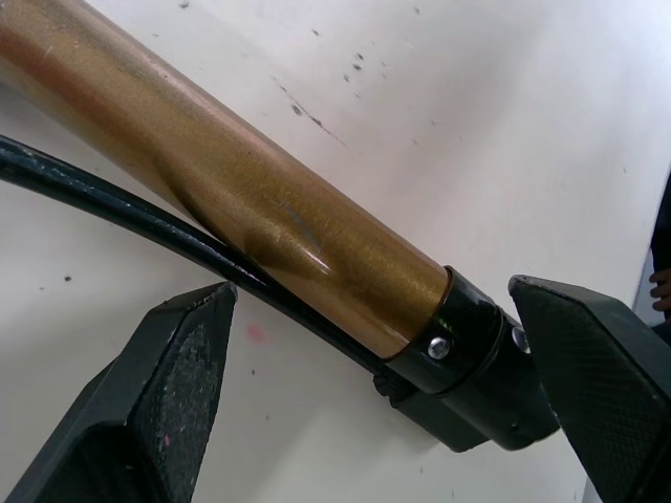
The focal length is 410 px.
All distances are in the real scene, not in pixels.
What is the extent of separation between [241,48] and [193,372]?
0.111m

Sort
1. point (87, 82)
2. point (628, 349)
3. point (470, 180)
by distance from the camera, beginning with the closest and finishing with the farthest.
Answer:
point (628, 349) < point (87, 82) < point (470, 180)

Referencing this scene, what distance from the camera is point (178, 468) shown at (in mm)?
67

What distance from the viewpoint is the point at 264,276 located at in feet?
0.328

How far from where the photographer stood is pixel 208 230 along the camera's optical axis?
0.331 feet

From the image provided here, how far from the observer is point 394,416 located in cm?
12.4

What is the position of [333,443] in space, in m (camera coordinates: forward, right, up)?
(0.114, -0.002, -0.052)

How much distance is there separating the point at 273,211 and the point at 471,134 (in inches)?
4.54

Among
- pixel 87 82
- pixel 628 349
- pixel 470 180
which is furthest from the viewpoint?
pixel 470 180

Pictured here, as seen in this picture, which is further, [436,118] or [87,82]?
[436,118]

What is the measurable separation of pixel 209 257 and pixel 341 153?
67 millimetres

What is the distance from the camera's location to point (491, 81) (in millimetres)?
194

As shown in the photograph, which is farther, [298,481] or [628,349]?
[298,481]

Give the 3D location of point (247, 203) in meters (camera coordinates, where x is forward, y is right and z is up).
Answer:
(0.094, -0.021, 0.011)

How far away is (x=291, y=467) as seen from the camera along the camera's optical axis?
10.7 centimetres

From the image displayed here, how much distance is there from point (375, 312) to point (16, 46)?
9.5 cm

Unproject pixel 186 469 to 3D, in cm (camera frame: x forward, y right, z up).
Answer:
(6.9, -2.6, -3.6)

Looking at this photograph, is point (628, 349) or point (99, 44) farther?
point (99, 44)

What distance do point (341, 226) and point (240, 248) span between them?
0.024m

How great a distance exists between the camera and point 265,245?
0.315ft

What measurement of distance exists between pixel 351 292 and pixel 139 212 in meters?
0.049

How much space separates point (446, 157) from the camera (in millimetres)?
165

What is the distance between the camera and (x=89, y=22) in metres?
0.090
